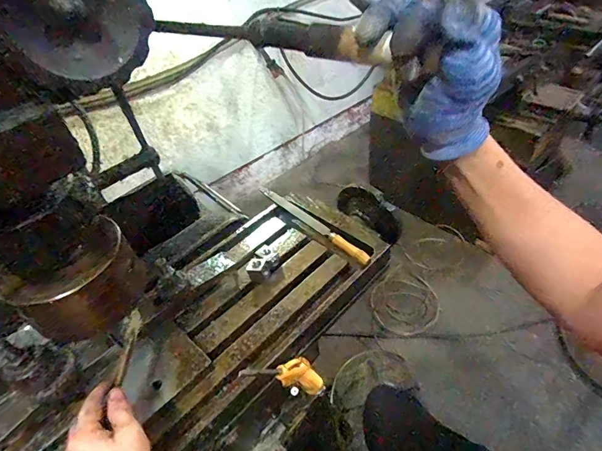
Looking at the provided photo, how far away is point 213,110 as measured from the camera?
1.792m

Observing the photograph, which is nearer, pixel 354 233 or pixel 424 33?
pixel 424 33

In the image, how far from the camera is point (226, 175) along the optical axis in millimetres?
2073

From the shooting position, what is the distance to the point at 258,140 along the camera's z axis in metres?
2.091

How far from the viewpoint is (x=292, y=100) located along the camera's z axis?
2.096 metres

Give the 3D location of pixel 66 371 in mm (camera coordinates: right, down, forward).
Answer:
(-285, 178, 470)

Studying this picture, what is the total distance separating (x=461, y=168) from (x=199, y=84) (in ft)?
5.285

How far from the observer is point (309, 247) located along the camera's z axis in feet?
2.098

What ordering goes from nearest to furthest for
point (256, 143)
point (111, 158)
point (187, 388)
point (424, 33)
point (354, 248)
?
point (424, 33)
point (187, 388)
point (354, 248)
point (111, 158)
point (256, 143)

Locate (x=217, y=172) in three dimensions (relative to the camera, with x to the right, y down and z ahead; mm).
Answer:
(-446, -282, 2025)

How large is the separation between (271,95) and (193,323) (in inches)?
62.09

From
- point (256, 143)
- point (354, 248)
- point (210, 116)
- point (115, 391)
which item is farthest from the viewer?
point (256, 143)

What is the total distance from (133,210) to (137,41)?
1.322 feet

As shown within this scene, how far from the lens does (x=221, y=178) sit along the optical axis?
80.53 inches

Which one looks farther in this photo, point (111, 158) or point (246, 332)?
point (111, 158)

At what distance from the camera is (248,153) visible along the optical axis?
6.876 feet

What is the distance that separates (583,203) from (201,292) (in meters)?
0.509

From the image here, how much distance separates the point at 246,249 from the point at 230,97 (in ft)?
4.254

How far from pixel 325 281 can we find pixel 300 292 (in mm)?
43

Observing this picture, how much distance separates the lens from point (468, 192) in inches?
12.18

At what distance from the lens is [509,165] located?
0.962ft

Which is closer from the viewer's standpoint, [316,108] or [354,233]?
[354,233]

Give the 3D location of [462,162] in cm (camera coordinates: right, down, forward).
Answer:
(12.4, -4.9, 28.5)
